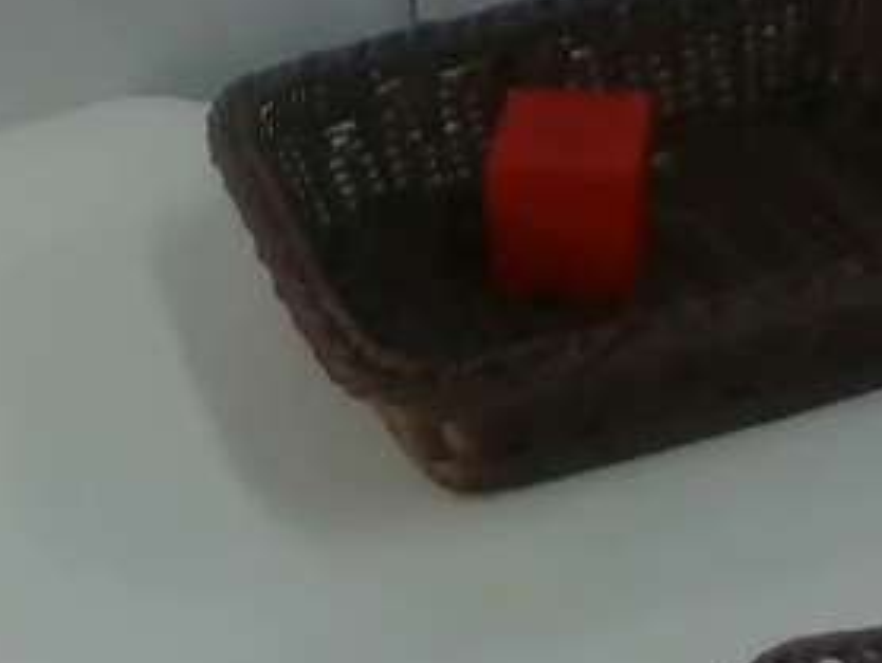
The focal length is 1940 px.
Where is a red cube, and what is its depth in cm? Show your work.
Pixel: (572, 150)
Edges: (563, 295), (570, 92)
Apparent size = √((570 − 563)² + (295 − 92)²) = 203 px
True size ≈ 6.7 cm
Distance = focal length × true size / apparent size = 1940 × 6.7 / 203 = 64.0 cm
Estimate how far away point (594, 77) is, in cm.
70.5
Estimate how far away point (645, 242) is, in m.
0.679
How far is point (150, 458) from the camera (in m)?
0.651
